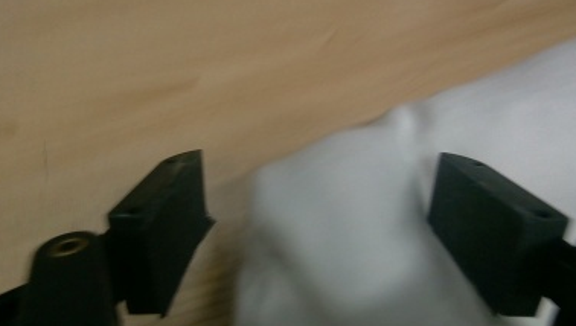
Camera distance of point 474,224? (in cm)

8.2cm

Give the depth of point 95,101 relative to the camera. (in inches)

6.1in

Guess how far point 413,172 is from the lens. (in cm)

13.1cm

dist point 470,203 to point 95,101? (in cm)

16.0cm

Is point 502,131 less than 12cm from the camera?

no

